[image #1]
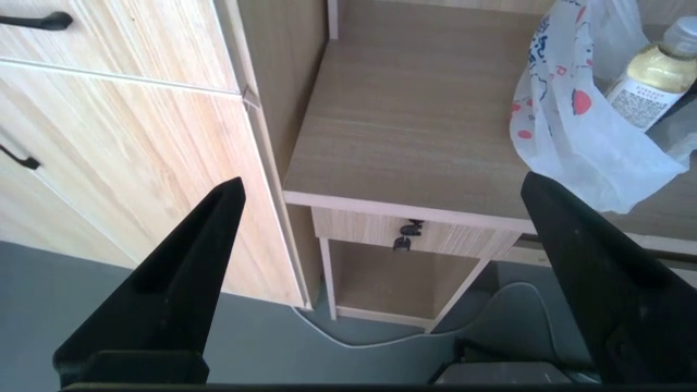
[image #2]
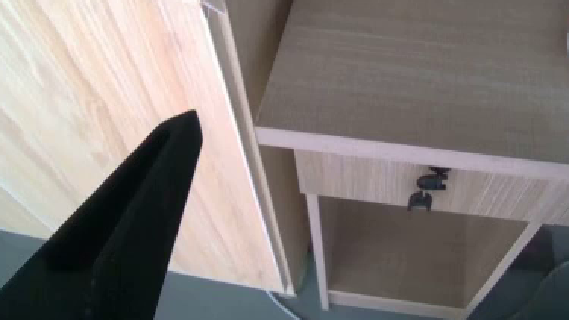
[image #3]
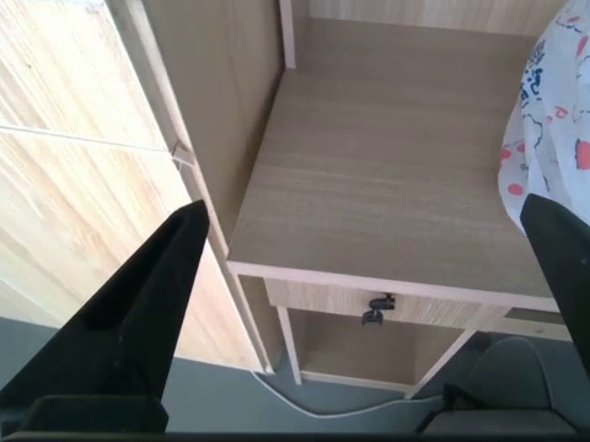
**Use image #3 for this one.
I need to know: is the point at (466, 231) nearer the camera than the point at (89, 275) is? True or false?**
true

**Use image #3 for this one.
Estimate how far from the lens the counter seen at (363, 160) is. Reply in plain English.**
Approximately 0.474 m.

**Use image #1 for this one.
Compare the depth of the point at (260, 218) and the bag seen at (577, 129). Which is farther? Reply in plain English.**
The point at (260, 218), by depth.

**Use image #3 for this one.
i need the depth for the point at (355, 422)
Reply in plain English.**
Looks like 0.921 m.

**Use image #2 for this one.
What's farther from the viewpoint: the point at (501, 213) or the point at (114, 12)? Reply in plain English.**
The point at (501, 213).

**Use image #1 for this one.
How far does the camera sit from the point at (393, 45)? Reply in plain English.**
I'd estimate 0.593 m.

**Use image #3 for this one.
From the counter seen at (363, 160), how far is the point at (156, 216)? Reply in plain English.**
It comes to 0.236 m.

